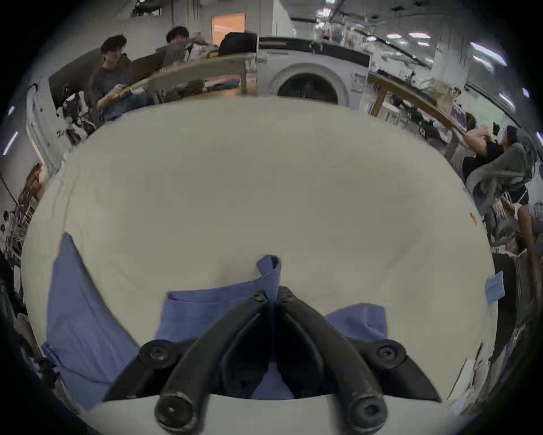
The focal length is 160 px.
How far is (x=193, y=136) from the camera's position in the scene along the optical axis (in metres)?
0.315

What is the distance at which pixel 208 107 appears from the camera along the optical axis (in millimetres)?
452

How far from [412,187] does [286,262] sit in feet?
0.999

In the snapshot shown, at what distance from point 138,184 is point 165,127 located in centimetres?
26.3

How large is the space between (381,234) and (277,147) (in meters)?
0.226

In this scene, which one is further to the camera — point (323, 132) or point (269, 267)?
point (323, 132)

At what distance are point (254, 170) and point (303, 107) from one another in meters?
0.385

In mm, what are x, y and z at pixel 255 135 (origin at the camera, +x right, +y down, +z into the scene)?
(-33, -172, 308)

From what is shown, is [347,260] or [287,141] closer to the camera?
[347,260]

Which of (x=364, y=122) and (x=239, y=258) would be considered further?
(x=364, y=122)

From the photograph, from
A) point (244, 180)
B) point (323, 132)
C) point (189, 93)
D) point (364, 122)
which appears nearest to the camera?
point (244, 180)

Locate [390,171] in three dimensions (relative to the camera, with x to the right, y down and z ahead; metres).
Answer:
(0.245, -0.095, 0.264)

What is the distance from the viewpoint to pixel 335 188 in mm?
224

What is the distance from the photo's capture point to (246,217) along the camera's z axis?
7.53 inches

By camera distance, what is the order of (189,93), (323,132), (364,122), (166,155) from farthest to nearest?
(189,93) → (364,122) → (323,132) → (166,155)

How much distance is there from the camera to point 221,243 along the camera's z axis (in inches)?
6.76

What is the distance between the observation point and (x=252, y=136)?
0.995 feet

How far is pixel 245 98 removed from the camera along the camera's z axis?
508 millimetres

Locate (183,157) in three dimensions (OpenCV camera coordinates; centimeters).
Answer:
(-16.9, -11.5, 26.5)

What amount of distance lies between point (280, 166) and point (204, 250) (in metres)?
0.169

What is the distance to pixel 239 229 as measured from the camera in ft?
0.597

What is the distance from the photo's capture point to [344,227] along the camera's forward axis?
0.613 feet

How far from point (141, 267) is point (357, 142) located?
0.464m
